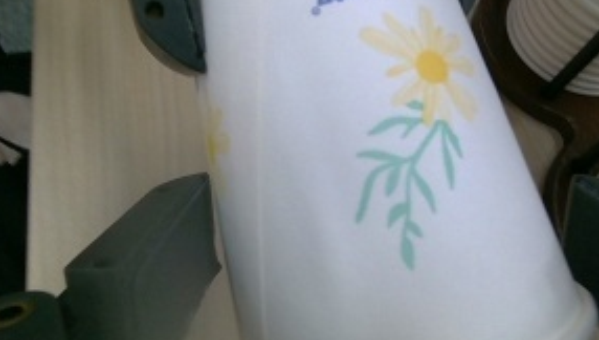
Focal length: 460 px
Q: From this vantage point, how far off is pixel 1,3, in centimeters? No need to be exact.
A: Pixel 1,3 sits about 92 cm away.
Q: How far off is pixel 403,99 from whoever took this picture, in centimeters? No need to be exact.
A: Roughly 6 cm.
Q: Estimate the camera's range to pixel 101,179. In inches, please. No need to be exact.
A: The depth is 8 in.
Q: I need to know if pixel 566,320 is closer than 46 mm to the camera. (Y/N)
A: N
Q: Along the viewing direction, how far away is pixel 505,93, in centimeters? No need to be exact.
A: 21 cm, roughly.
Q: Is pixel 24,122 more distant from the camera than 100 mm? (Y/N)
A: Y
